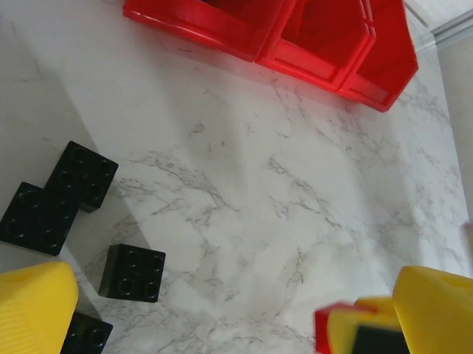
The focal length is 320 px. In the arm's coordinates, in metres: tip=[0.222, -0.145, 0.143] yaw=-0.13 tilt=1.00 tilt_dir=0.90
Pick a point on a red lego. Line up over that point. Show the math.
Red lego: pixel (323, 330)
Spot straight below the gripper: (107, 275)
Error right in the image ≈ 0.140 m
Error up in the image ≈ -0.036 m
Image right, in the arm's axes = (cos(yaw), sin(yaw)) = (cos(-0.13), sin(-0.13)) = (0.992, -0.130)
Image up, in the arm's axes = (-sin(yaw), cos(yaw)) = (0.130, 0.992)
Move = error right × image right + error up × image up = 0.140 × (0.992, -0.130) + (-0.036) × (0.130, 0.992) = (0.134, -0.054) m
New position = tip + move = (0.222, -0.145) + (0.134, -0.054) = (0.356, -0.199) m
Distance to move = √(0.134² + (-0.054)²) = 0.144 m
Lined up before the move (within 0.02 m)? 0.144 ≥ 0.02, so no
